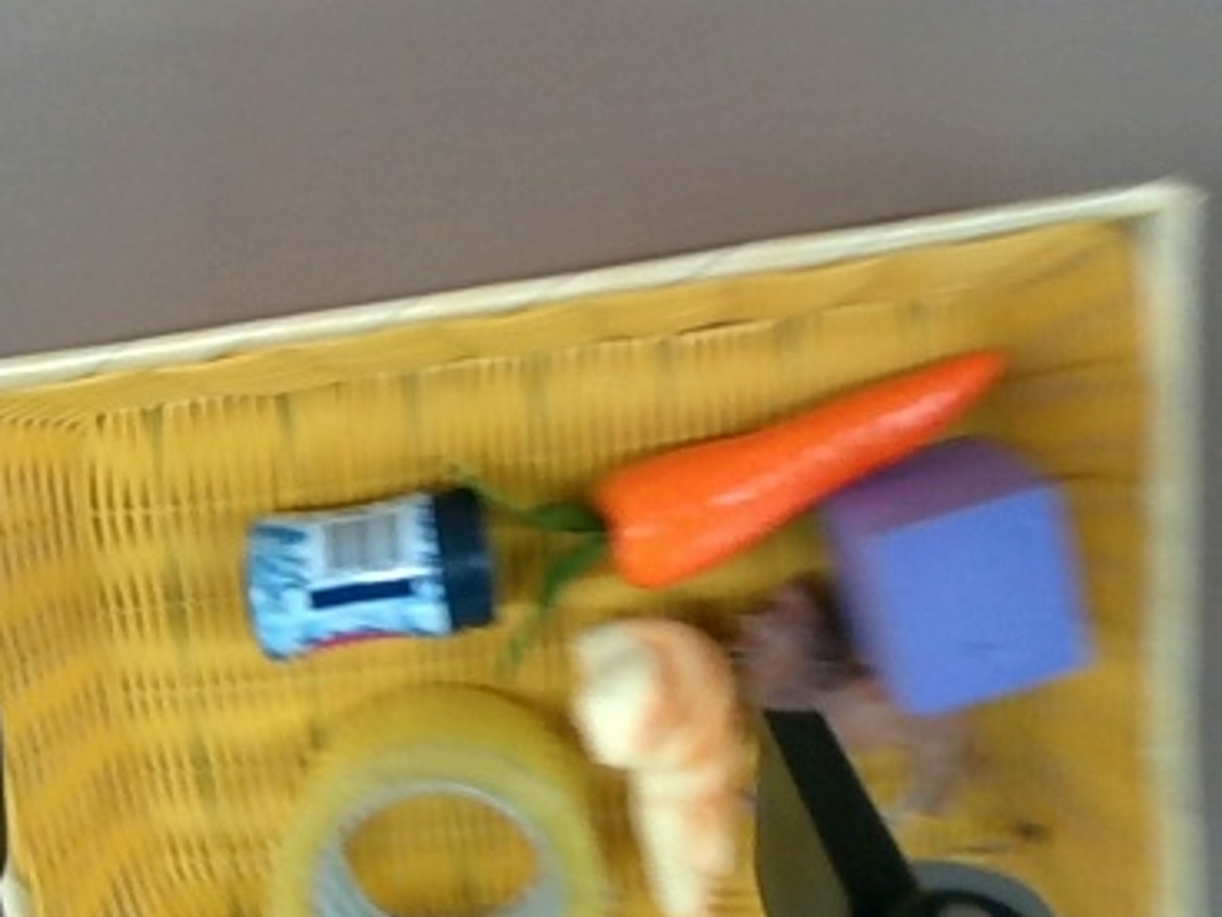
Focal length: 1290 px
1. What does the small bottle measure lengthwise? Tell me briefly.
Tip to tip, the small bottle measures about 3.1 inches.
2. How far is the small bottle seen at 396,566 from the yellow basket seen at 81,490? Answer in a sentence.
Measured point to point, the small bottle seen at 396,566 and the yellow basket seen at 81,490 are 4.6 inches apart.
3. To pick up the small bottle, how wide is it across? Tell me briefly.
In reality, the small bottle is 1.7 inches wide.
